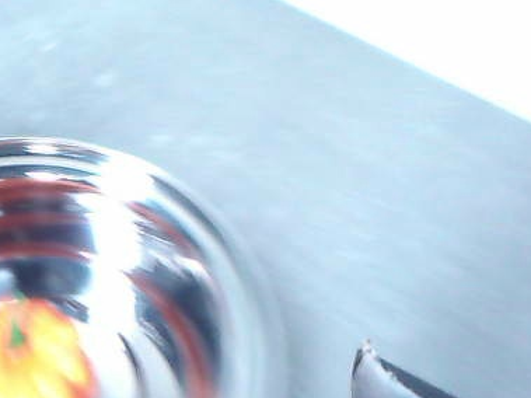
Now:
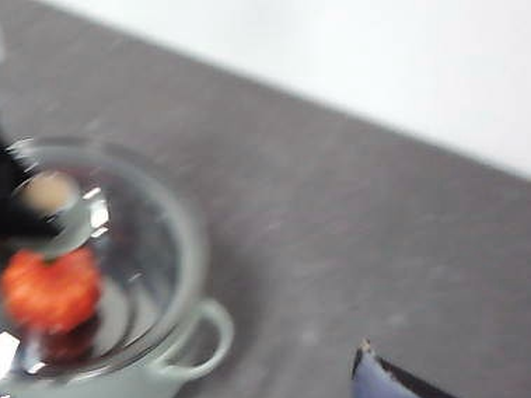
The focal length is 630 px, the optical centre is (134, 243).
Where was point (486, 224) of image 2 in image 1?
out of view
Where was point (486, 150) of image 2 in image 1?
out of view
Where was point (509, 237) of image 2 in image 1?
out of view
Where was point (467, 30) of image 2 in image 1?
out of view
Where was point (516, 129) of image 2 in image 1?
out of view
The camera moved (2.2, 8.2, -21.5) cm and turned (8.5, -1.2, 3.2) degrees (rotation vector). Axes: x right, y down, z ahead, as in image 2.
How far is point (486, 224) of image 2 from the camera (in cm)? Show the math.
In image 1: out of view, so can't triangulate
Estimated depth ≈ 68.7 cm
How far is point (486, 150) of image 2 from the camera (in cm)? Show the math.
In image 1: out of view, so can't triangulate
Estimated depth ≈ 74.6 cm
